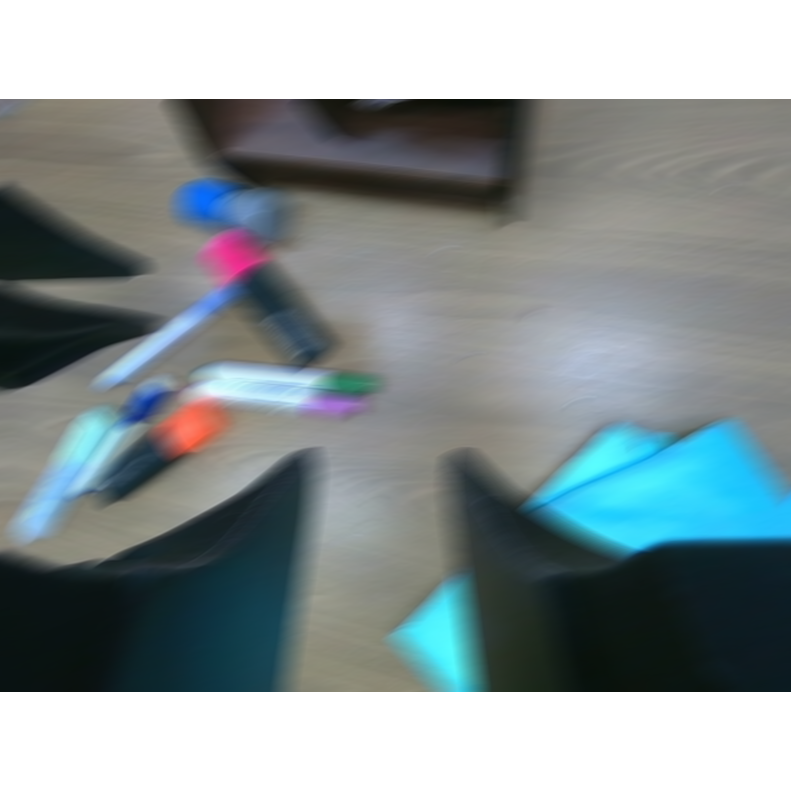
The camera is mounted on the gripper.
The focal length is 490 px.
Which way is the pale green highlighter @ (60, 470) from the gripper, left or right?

Left

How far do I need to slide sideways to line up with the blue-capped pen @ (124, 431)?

19 centimetres left

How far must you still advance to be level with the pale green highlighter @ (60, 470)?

11 centimetres

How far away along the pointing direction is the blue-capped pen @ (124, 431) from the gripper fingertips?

13 centimetres

